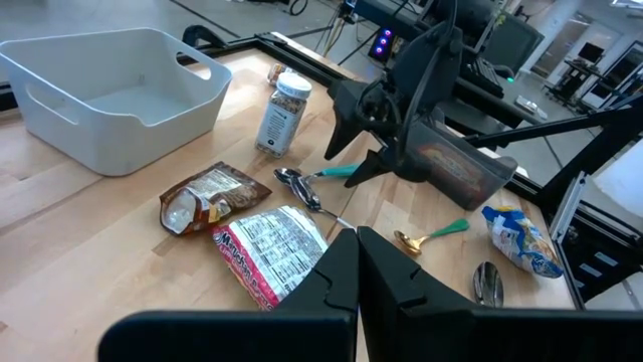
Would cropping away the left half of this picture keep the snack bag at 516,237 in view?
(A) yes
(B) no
A
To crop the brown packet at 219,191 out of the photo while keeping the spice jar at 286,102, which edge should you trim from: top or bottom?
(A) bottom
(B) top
A
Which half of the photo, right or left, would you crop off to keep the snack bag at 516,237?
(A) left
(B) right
A
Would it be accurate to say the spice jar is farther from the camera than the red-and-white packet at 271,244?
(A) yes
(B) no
A
